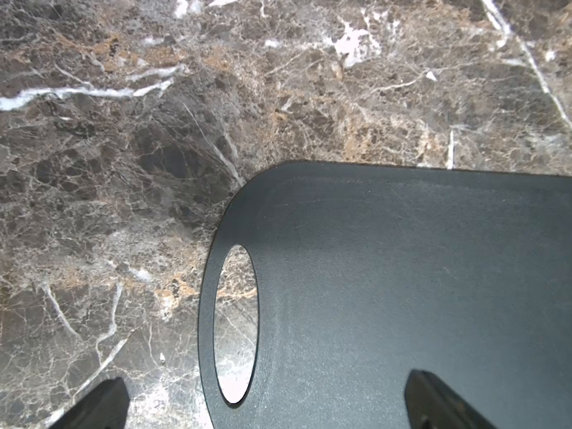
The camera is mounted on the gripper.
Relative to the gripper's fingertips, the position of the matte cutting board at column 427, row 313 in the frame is higher.
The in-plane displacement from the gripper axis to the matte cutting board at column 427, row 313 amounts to 5 inches to the right and 2 inches down.
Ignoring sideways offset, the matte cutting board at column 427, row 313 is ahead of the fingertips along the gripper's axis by 4 inches.
